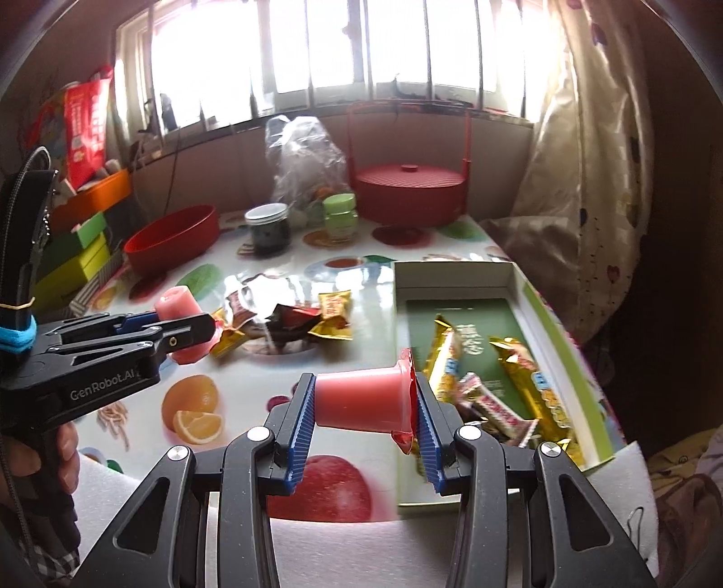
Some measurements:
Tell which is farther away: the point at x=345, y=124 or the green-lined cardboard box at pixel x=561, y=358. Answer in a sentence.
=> Comparing the green-lined cardboard box at pixel x=561, y=358 and the point at x=345, y=124, the more distant object is the point at x=345, y=124.
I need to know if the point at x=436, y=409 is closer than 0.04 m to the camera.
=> No.
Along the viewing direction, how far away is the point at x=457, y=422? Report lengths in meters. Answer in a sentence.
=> From the viewpoint of this photo, the point at x=457, y=422 is 0.082 m away.
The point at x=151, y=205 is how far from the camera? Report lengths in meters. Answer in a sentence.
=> The point at x=151, y=205 lies at roughly 0.581 m from the camera.
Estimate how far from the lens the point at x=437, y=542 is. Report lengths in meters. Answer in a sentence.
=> Along the camera's viewing axis, the point at x=437, y=542 is 0.121 m out.
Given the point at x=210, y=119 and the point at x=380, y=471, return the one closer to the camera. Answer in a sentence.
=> Depth-wise, of the point at x=210, y=119 and the point at x=380, y=471, the nearer is the point at x=380, y=471.
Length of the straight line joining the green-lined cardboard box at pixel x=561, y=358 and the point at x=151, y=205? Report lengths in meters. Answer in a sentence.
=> Measured in 3D, the distance from the green-lined cardboard box at pixel x=561, y=358 to the point at x=151, y=205 is 0.921 m.
